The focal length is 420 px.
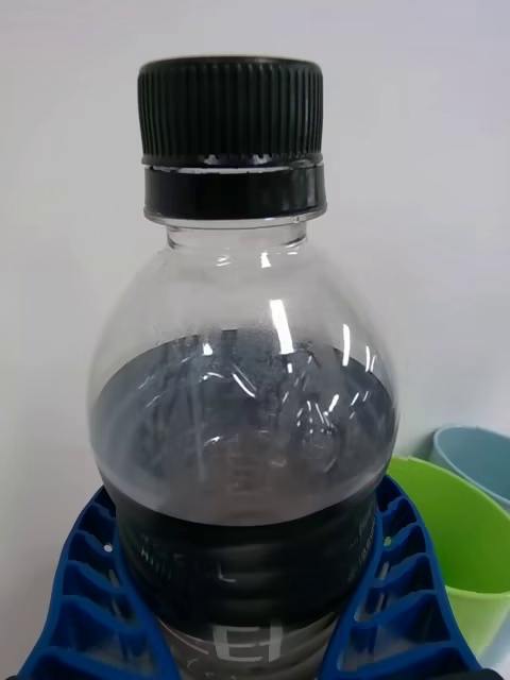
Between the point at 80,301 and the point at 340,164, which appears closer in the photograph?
the point at 80,301

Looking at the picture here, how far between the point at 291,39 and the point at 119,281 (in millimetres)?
168

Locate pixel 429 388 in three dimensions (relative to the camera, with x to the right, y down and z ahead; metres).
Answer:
(0.193, 0.051, 0.455)

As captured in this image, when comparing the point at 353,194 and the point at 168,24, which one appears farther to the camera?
the point at 353,194

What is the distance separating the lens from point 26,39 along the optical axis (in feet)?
0.602

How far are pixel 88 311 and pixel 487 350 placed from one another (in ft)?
1.465

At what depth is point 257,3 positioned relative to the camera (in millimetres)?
219

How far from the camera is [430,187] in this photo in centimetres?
33.6

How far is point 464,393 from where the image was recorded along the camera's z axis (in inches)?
19.78

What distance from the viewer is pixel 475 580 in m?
0.374

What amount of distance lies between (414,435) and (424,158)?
0.987 ft

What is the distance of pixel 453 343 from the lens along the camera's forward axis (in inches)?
17.50

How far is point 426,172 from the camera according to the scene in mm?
327

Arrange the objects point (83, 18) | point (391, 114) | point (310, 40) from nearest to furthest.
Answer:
point (83, 18) < point (310, 40) < point (391, 114)

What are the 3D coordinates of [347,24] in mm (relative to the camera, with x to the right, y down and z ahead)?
(56, -189, 246)

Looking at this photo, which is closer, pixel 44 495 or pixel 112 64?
pixel 112 64

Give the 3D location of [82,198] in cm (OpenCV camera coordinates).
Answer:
(-8.7, -7.3, 21.0)

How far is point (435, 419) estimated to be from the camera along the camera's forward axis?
0.489 metres

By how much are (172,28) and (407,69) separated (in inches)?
6.44

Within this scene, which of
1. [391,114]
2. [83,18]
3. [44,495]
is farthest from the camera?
[391,114]

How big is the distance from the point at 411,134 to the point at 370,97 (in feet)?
0.165

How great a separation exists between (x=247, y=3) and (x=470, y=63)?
18.7 centimetres

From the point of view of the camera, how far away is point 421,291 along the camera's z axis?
38.2 centimetres
